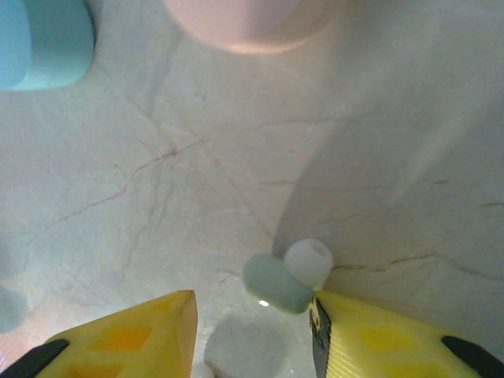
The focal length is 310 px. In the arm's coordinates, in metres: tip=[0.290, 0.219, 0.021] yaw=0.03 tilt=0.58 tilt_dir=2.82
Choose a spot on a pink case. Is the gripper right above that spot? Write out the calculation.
Pink case: at (244, 20)
Spot straight below the gripper: (258, 301)
Offset right in the image ≈ 0.009 m, ignoring height (the point only appears left of the landing spot because of the viewpoint)
Offset up in the image ≈ 0.074 m
Image right, in the arm's axes = (cos(yaw), sin(yaw)) = (cos(0.03), sin(0.03)) = (1.000, 0.030)
Image up, in the arm's axes = (-sin(yaw), cos(yaw)) = (-0.030, 1.000)
Move = offset right * image right + offset up * image up = 0.009 * (1.000, 0.030) + 0.074 * (-0.030, 1.000) = (0.007, 0.074) m
Target = tip + move = (0.290, 0.219) + (0.007, 0.074) = (0.297, 0.293) m
Length of the move = sqrt(0.007^2 + 0.074^2) = 0.074 m
Lined up (within 0.02 m)? 0.074 >= 0.02, so no
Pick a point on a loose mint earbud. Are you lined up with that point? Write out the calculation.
Loose mint earbud: at (276, 285)
Spot straight below the gripper: (258, 301)
Offset right in the image ≈ 0.006 m
Offset up in the image ≈ 0.008 m
Image right, in the arm's axes = (cos(yaw), sin(yaw)) = (cos(0.03), sin(0.03)) = (1.000, 0.030)
Image up, in the arm's axes = (-sin(yaw), cos(yaw)) = (-0.030, 1.000)
Move = offset right * image right + offset up * image up = 0.006 * (1.000, 0.030) + 0.008 * (-0.030, 1.000) = (0.006, 0.008) m
Target = tip + move = (0.290, 0.219) + (0.006, 0.008) = (0.296, 0.227) m
Length of the move = sqrt(0.006^2 + 0.008^2) = 0.010 m
Lined up (within 0.02 m)? 0.010 < 0.02, so yes
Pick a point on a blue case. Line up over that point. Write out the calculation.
Blue case: at (43, 39)
Spot straight below the gripper: (258, 301)
Offset right in the image ≈ -0.068 m
Offset up in the image ≈ 0.080 m
Image right, in the arm's axes = (cos(yaw), sin(yaw)) = (cos(0.03), sin(0.03)) = (1.000, 0.030)
Image up, in the arm's axes = (-sin(yaw), cos(yaw)) = (-0.030, 1.000)
Move = offset right * image right + offset up * image up = -0.068 * (1.000, 0.030) + 0.080 * (-0.030, 1.000) = (-0.070, 0.078) m
Target = tip + move = (0.290, 0.219) + (-0.070, 0.078) = (0.220, 0.297) m
Length of the move = sqrt((-0.070)^2 + 0.078^2) = 0.105 m
Lined up before moving (within 0.02 m)? 0.105 >= 0.02, so no
